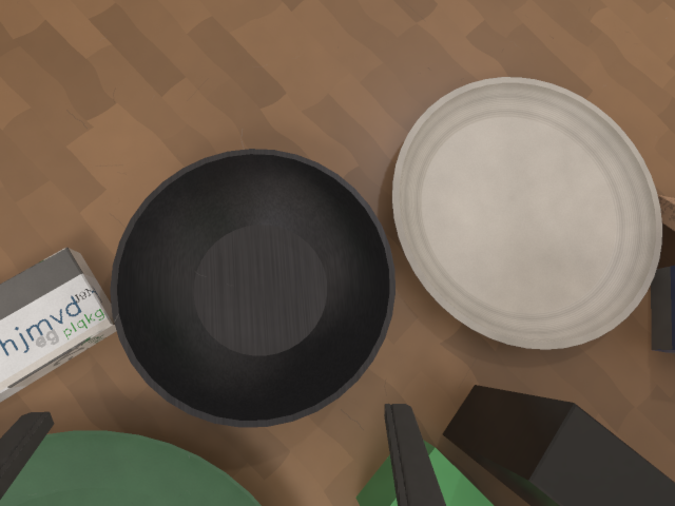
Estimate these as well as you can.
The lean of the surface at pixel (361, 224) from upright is 29°.
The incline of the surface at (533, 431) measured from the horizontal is 90°.
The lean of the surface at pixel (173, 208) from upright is 33°.
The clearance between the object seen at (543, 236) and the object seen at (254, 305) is 2.2 cm.
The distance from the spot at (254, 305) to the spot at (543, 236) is 18.1 cm.
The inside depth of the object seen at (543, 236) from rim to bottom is 1.2 cm.
